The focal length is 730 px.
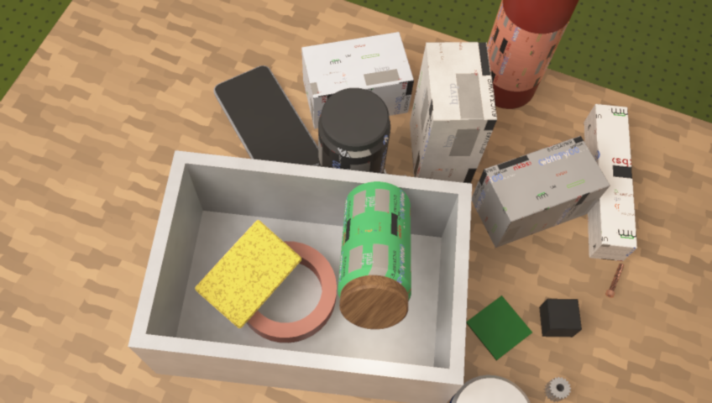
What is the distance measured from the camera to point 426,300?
0.797 m

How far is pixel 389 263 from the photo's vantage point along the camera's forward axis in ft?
2.084

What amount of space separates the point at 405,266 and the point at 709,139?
19.16 inches

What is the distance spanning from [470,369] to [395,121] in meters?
0.312

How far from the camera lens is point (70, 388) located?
746 mm

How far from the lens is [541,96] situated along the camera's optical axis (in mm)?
917

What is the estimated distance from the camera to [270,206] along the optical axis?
80.1 centimetres

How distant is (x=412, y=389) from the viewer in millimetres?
685

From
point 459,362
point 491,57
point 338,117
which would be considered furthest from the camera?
point 491,57

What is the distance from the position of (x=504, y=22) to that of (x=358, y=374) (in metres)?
0.409

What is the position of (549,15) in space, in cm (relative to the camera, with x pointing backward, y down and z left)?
(-74.4, -19.0, -19.8)

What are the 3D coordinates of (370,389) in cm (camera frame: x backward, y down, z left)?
(-70.8, 18.3, -1.4)

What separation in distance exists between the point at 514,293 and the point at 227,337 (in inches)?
12.47

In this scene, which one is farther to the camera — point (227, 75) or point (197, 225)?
point (227, 75)

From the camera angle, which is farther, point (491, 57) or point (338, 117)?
point (491, 57)

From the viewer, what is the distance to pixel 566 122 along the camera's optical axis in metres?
0.903

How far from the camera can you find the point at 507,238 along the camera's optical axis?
813 mm

